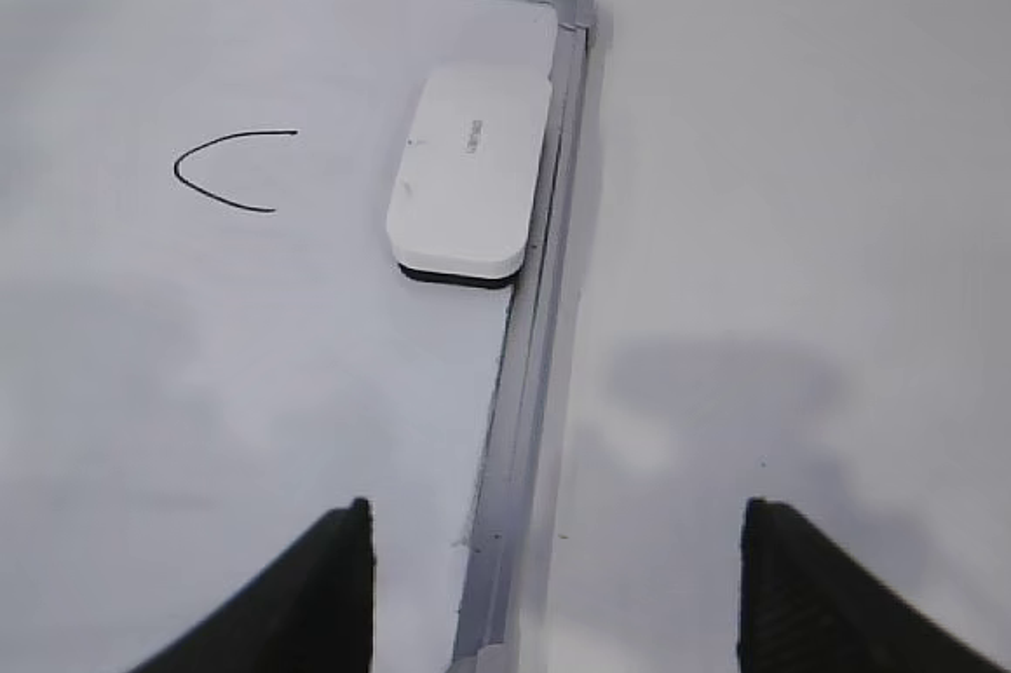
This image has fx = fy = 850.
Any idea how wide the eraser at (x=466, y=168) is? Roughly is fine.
61 millimeters

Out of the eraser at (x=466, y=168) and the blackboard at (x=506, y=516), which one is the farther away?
the eraser

